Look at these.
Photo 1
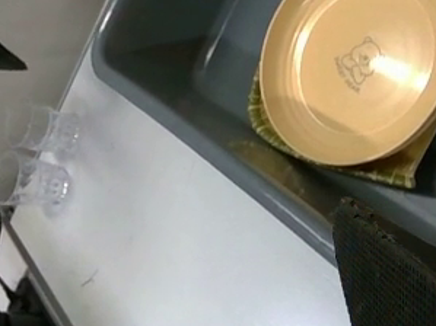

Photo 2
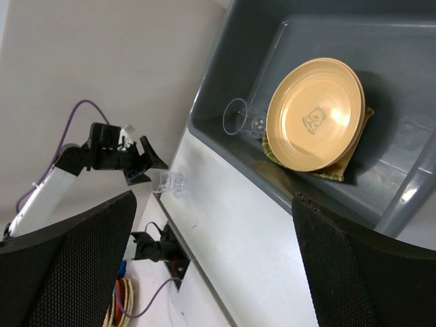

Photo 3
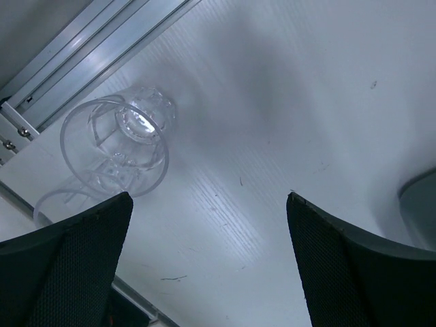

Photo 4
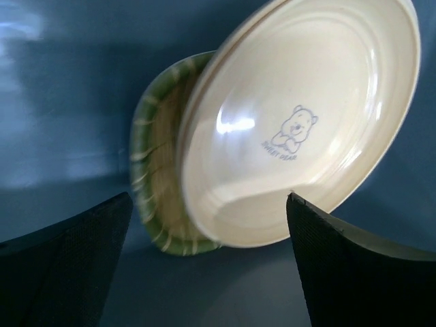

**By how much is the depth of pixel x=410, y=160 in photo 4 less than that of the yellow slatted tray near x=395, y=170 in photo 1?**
17.7 cm

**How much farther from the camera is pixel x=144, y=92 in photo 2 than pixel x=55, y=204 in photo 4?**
70.7 cm

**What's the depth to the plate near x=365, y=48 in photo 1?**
approximately 51.9 cm

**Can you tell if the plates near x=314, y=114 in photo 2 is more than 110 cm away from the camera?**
no

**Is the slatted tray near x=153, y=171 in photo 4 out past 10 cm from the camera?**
yes

